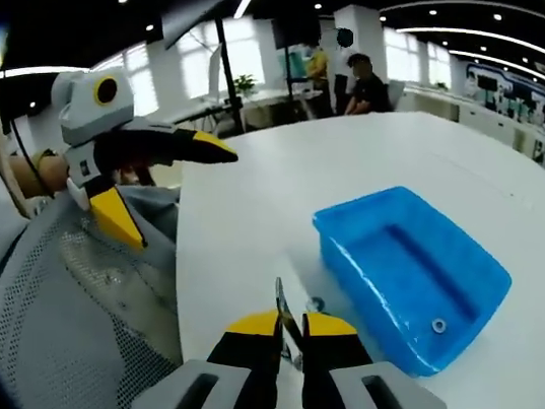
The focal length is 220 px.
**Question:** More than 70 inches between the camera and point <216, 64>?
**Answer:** No.

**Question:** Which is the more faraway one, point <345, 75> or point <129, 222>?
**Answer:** Point <345, 75>, it's more distant.

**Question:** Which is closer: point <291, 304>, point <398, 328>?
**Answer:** Closer: point <398, 328>

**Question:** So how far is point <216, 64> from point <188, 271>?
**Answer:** Around 32.9 inches.

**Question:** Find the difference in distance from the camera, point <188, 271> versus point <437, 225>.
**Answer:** Point <188, 271> is 2.5 inches farther back.

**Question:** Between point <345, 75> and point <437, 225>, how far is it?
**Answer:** Around 92.8 inches, point to point.

